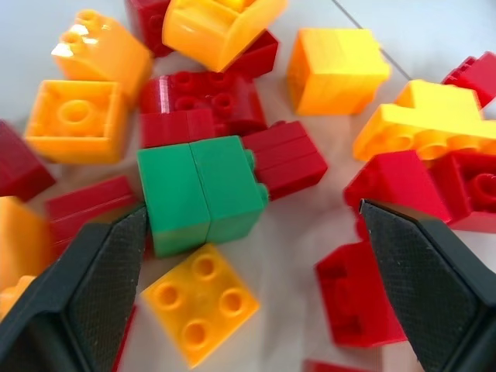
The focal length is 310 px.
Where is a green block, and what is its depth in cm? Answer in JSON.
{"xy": [178, 211], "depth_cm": 9.5}
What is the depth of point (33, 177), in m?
0.109
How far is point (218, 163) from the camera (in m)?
0.104
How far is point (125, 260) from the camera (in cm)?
7.8
